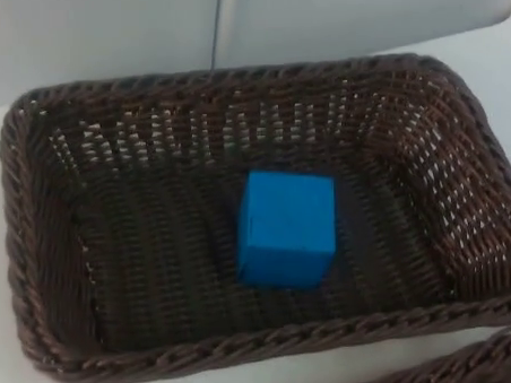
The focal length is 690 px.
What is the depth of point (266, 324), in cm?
41.5
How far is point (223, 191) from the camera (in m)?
0.460
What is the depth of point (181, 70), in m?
0.533
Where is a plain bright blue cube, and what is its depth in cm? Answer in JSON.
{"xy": [285, 249], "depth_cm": 37.7}
